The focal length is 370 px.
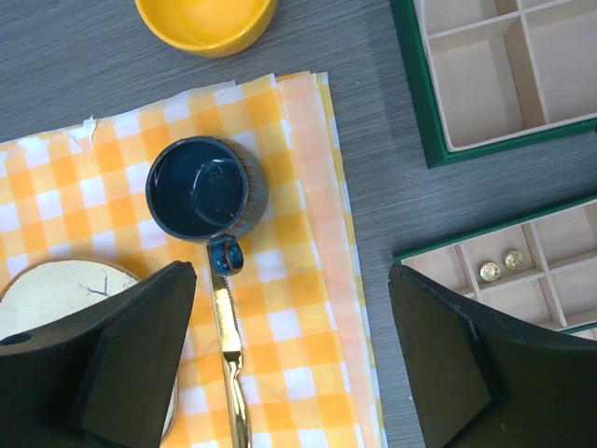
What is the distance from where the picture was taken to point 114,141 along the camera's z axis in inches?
13.13

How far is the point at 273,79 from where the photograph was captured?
0.30m

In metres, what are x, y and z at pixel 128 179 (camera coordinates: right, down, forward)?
(-0.157, -0.042, 0.333)

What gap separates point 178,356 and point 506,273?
0.26 meters

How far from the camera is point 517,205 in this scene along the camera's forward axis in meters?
0.28

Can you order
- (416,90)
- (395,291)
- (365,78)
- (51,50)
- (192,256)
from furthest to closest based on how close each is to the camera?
(51,50), (192,256), (365,78), (416,90), (395,291)

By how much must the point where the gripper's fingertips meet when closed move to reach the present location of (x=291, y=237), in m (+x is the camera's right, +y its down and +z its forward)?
(-0.003, -0.009, 0.158)

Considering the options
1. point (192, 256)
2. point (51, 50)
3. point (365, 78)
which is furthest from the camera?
point (51, 50)

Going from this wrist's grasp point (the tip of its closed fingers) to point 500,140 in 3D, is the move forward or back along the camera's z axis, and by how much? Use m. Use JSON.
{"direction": "forward", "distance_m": 0.078}

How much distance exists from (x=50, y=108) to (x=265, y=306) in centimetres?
28.1

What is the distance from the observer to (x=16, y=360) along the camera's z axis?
54 millimetres

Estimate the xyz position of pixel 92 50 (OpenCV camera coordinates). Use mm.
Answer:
(-194, -164, 340)

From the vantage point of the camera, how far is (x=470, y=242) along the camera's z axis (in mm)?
287

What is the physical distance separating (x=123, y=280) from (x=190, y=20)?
0.749 ft

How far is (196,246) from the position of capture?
32.4 cm

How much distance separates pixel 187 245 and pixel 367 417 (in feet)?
0.69

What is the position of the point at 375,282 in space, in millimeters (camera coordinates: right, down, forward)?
(63, 46, 303)

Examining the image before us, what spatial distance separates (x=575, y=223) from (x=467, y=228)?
0.252ft

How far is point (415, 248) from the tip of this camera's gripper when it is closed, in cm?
16.8

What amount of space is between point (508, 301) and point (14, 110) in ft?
1.58

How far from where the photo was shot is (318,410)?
0.31 metres

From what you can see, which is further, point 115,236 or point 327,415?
point 115,236

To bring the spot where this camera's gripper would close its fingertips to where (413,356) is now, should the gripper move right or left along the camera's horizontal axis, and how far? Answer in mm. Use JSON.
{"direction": "right", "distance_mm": 41}

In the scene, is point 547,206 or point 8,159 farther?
point 8,159

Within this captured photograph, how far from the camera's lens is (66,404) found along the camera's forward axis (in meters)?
0.07

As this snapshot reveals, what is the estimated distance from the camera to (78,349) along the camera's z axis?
0.229 feet

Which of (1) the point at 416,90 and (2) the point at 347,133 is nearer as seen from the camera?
(1) the point at 416,90
